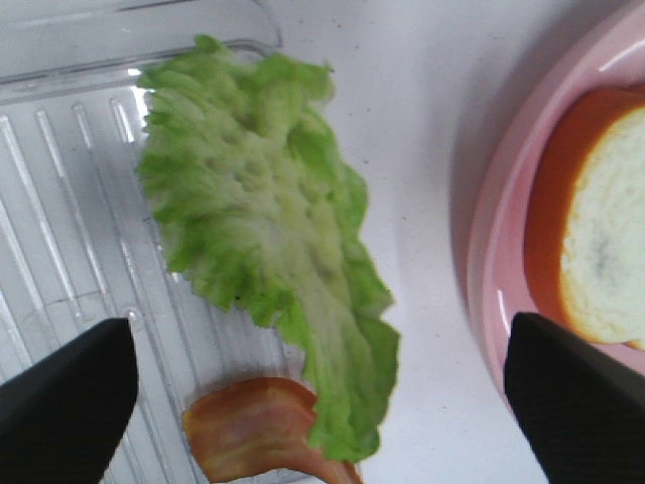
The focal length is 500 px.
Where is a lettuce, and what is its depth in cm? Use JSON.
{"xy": [267, 261], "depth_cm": 16.3}
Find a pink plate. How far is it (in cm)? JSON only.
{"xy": [495, 292], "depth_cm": 18.9}
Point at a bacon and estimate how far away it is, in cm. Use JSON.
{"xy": [257, 439], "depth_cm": 20.0}
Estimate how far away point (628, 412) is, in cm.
7.9
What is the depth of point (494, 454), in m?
0.235
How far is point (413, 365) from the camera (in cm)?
21.1
